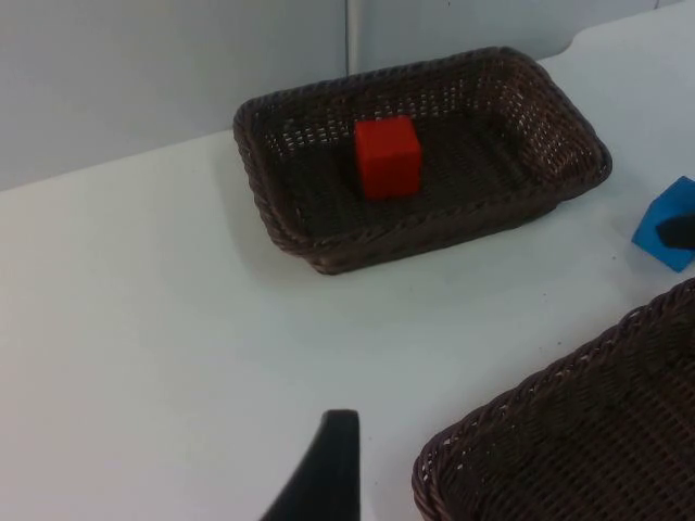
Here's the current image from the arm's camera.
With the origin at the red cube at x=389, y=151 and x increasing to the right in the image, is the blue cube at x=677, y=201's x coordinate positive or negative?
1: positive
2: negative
1
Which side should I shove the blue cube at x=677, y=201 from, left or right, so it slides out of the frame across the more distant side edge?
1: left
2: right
2
